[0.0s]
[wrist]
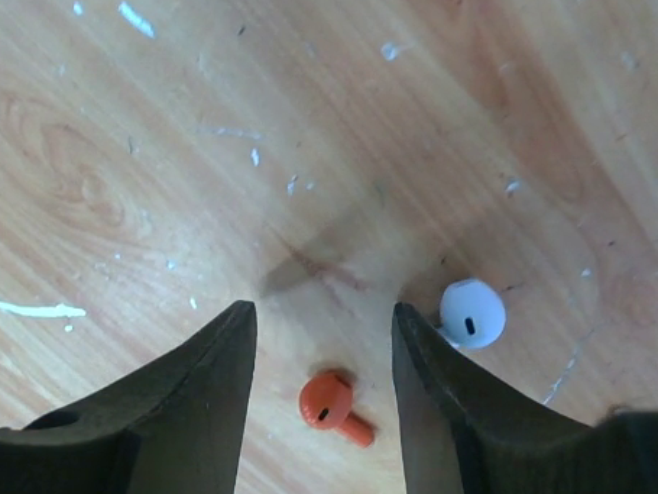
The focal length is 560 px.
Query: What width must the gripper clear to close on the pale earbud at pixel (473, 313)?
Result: 1.6 cm
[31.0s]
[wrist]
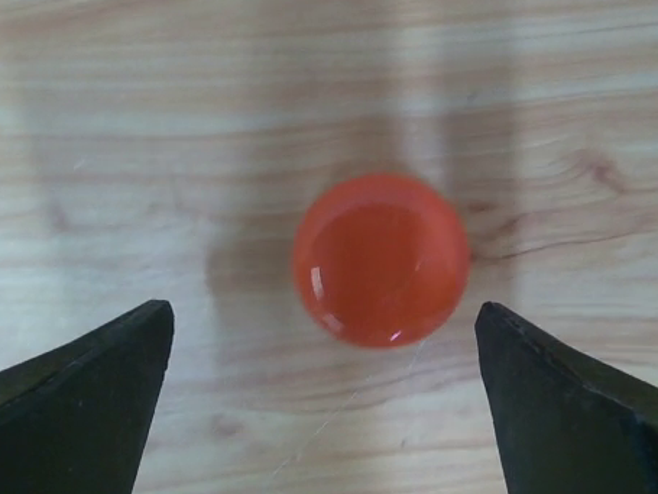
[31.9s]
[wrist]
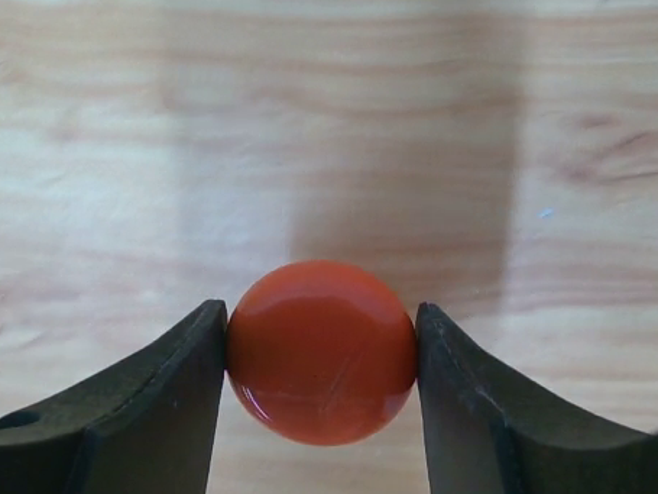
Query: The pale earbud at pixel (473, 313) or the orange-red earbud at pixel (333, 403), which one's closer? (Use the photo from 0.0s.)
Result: the pale earbud
